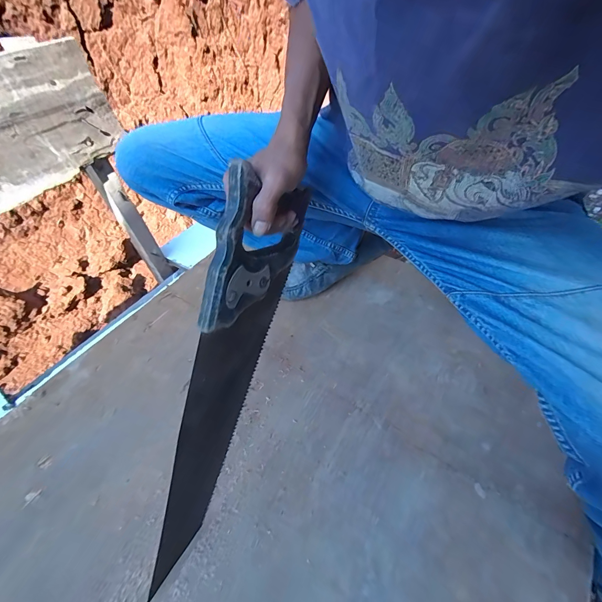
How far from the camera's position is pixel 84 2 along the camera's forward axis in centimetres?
119.3

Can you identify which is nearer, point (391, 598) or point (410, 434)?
point (391, 598)

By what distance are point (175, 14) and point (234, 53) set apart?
326mm

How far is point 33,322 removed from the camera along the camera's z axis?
50.28 inches

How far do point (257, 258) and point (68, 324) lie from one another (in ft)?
4.12

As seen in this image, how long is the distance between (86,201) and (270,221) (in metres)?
1.55

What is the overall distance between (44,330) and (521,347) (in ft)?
5.21

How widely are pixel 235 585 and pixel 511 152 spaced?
50.7 centimetres

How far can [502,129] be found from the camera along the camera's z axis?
17.5 cm

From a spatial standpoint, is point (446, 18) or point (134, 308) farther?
point (134, 308)

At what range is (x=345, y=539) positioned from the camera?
1.274 feet

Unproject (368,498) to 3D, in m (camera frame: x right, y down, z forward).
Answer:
(0.091, 0.262, 0.414)

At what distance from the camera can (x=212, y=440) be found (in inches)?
14.80

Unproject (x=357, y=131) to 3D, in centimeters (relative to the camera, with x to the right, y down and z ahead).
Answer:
(4.6, -13.8, 24.6)

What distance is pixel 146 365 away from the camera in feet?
1.88

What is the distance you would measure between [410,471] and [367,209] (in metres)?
0.36

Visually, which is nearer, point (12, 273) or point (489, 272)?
point (489, 272)

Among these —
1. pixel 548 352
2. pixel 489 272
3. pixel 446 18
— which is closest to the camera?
pixel 446 18

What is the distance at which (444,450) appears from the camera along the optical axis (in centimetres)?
44.0

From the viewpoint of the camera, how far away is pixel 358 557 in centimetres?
37.6

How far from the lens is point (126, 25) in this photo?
4.330 feet

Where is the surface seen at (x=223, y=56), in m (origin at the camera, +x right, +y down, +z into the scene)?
(-0.378, -1.192, 1.470)

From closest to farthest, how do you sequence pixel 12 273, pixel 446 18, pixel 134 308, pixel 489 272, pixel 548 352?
pixel 446 18
pixel 548 352
pixel 489 272
pixel 134 308
pixel 12 273
